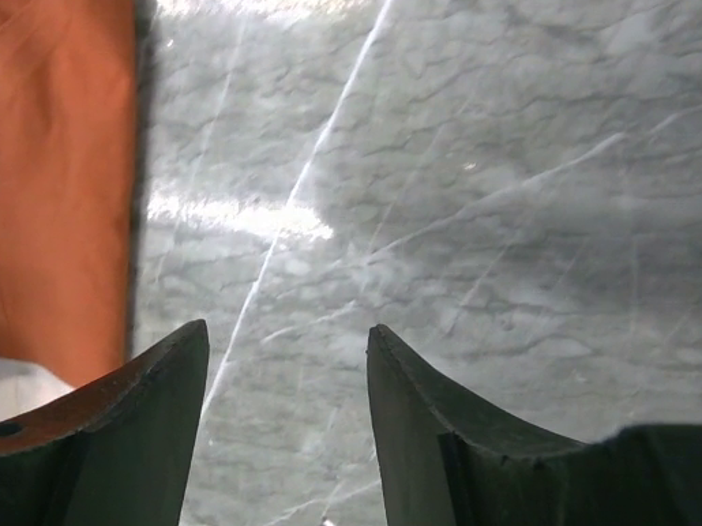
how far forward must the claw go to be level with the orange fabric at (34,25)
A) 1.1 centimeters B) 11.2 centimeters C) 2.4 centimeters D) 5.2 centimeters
B
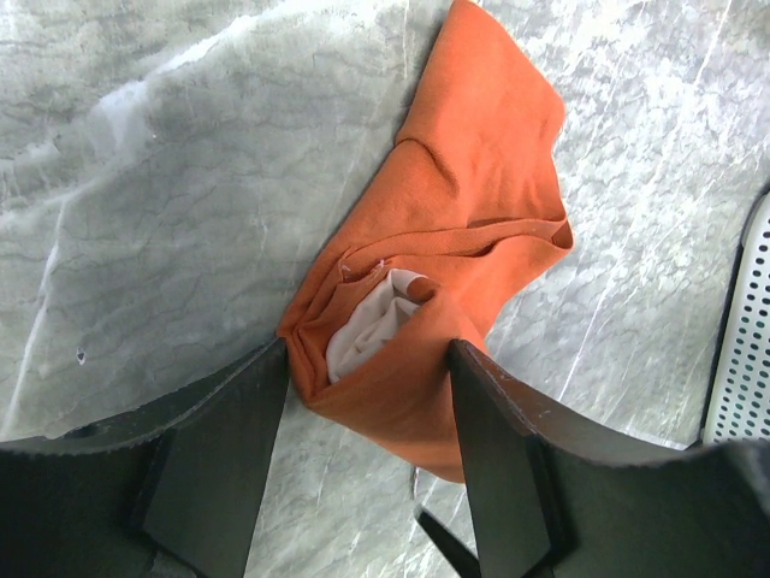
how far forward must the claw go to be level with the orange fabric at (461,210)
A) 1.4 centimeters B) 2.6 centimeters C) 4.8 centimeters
C
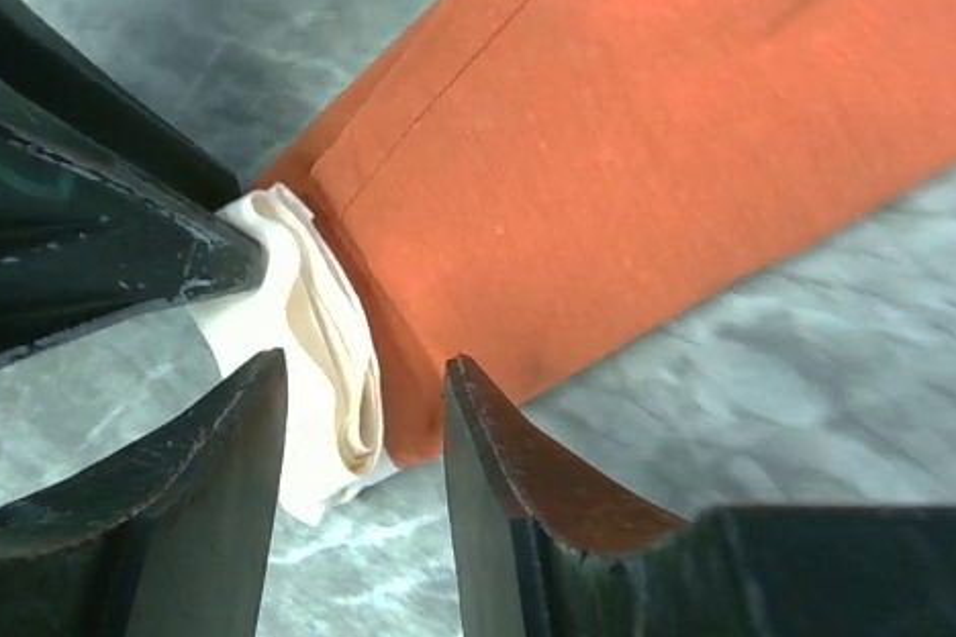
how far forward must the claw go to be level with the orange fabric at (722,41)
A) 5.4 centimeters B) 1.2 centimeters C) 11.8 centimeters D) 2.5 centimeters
A
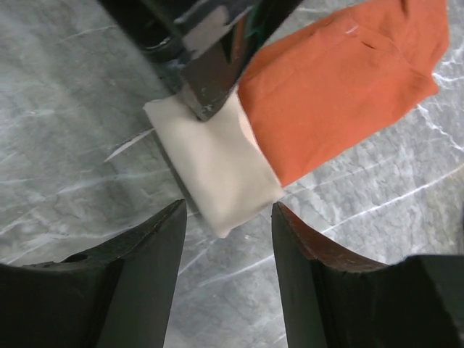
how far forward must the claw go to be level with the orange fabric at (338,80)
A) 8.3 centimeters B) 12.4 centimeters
A
